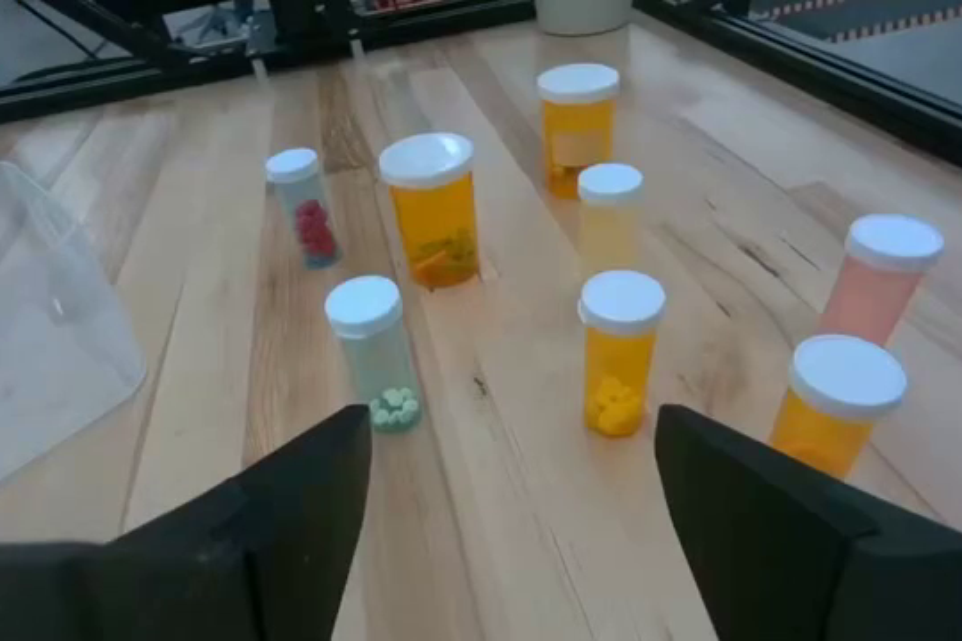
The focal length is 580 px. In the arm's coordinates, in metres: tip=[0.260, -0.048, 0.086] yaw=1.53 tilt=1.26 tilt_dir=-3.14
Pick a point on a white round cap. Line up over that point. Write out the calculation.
White round cap: at (847, 374)
Where the gripper would land: below the picture
Error right in the picture: about 0.091 m
Error up in the picture: about 0.039 m
Picture right, in the arm's axes = (cos(yaw), sin(yaw)) = (cos(1.53), sin(1.53)) = (0.041, 0.999)
Picture up, in the arm's axes = (-sin(yaw), cos(yaw)) = (-0.999, 0.041)
Move = error right * picture right + error up * picture up = 0.091 * (0.041, 0.999) + 0.039 * (-0.999, 0.041) = (-0.035, 0.093) m
Target = tip + move = (0.260, -0.048) + (-0.035, 0.093) = (0.225, 0.045) m
Length of the move = sqrt((-0.035)^2 + 0.093^2) = 0.099 m
Already lined up (within 0.02 m)? 0.099 >= 0.02, so no
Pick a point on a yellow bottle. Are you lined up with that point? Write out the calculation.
Yellow bottle: at (620, 294)
Where the gripper would land: below the picture
Error right in the picture: about 0.041 m
Error up in the picture: about 0.081 m
Picture right, in the arm's axes = (cos(yaw), sin(yaw)) = (cos(1.53), sin(1.53)) = (0.041, 0.999)
Picture up, in the arm's axes = (-sin(yaw), cos(yaw)) = (-0.999, 0.041)
Move = error right * picture right + error up * picture up = 0.041 * (0.041, 0.999) + 0.081 * (-0.999, 0.041) = (-0.079, 0.044) m
Target = tip + move = (0.260, -0.048) + (-0.079, 0.044) = (0.181, -0.004) m
Length of the move = sqrt((-0.079)^2 + 0.044^2) = 0.090 m
Lined up (within 0.02 m)? 0.090 >= 0.02, so no
